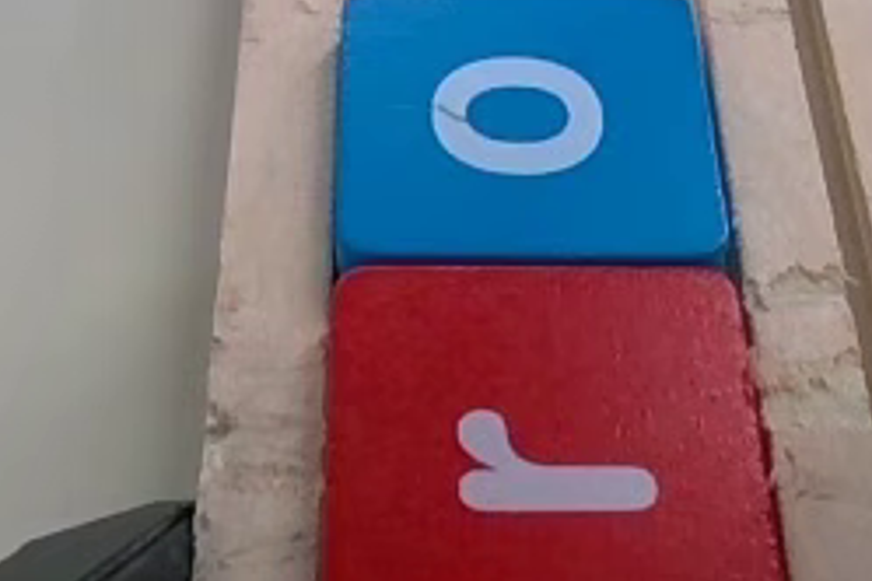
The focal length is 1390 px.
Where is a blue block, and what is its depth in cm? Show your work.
Location: (523, 127)
Edge pixels: (336, 127), (711, 124)
Apparent size = sqrt((711 - 336)^2 + (127 - 124)^2) = 375 px
Actual size ≈ 3.0 cm
Depth = focal length * actual size / apparent size = 1390 * 3.0 / 375 = 11.1 cm
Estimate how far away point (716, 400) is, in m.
0.099
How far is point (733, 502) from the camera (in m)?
0.095
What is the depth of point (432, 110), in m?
0.111
